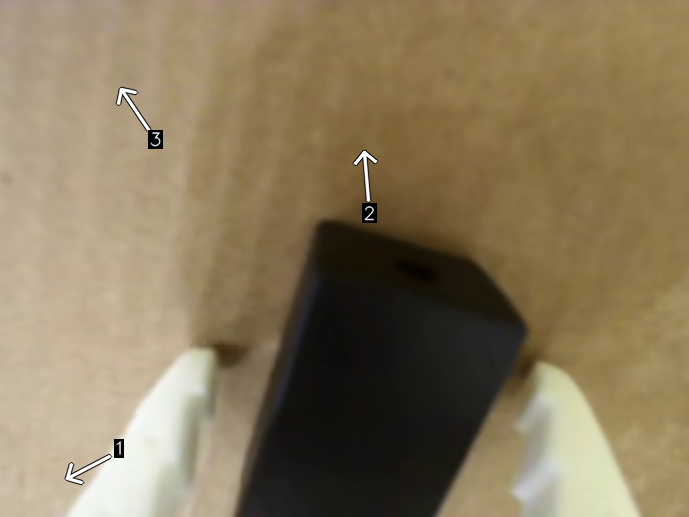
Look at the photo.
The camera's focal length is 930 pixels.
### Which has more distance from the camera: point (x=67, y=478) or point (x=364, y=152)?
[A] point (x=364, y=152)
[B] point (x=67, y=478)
B

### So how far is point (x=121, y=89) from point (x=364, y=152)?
2.6 cm.

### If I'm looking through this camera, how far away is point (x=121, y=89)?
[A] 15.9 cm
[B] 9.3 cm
B

